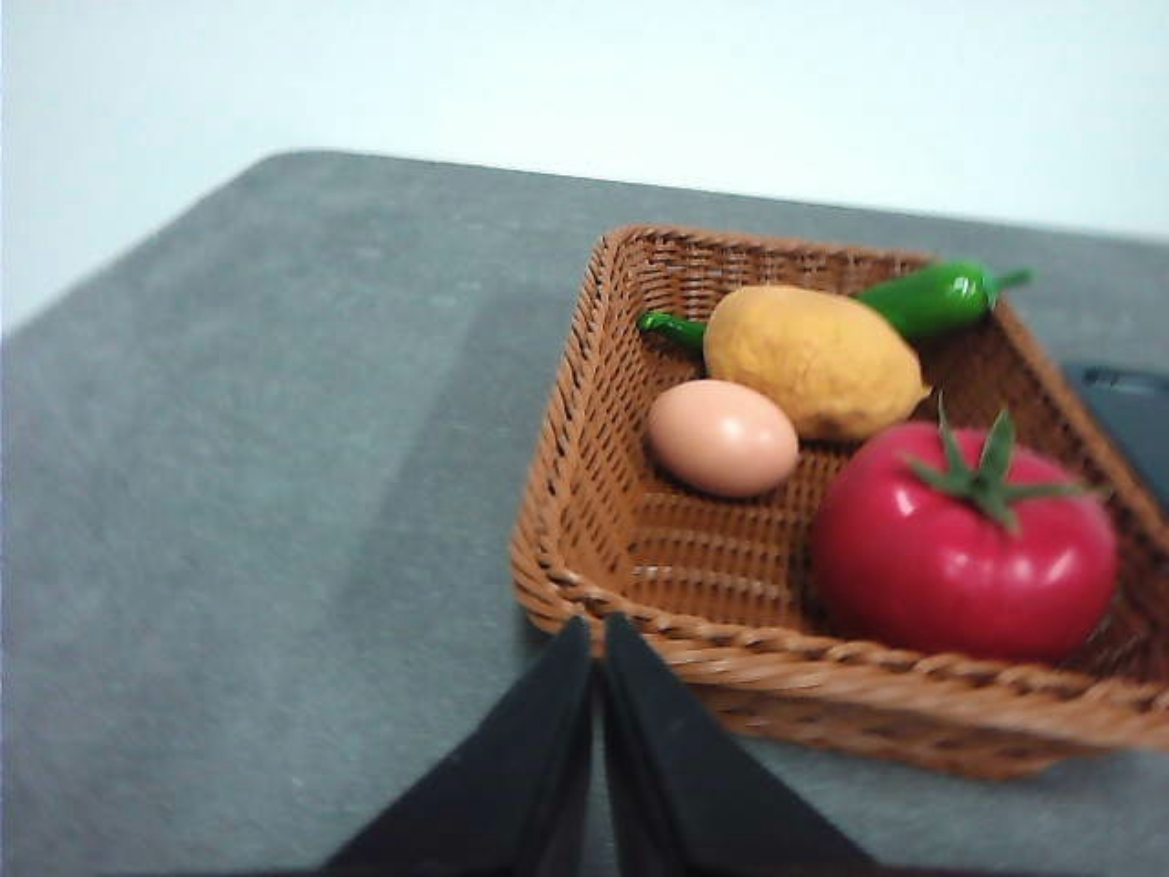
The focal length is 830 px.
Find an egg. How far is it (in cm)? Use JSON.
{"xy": [722, 439], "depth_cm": 30.5}
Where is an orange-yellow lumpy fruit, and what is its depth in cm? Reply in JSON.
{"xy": [817, 360], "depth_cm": 33.2}
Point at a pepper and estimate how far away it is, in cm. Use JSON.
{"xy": [930, 298], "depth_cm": 37.8}
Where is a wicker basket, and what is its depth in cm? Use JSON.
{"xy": [603, 549], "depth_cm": 27.4}
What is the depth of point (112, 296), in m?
0.43
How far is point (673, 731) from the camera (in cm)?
8.7
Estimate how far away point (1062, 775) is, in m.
0.25
